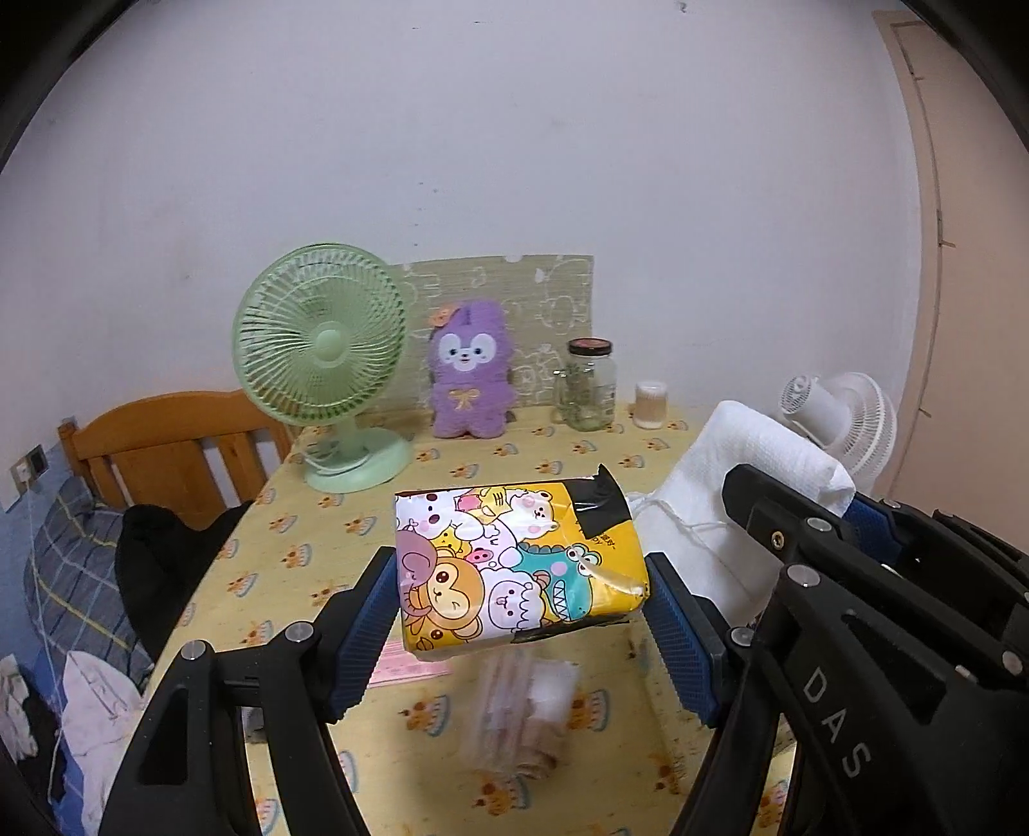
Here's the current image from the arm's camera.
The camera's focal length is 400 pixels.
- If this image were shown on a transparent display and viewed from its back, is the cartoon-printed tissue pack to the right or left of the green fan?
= left
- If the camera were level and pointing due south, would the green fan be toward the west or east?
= east
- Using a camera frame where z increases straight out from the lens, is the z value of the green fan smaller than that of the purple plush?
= yes
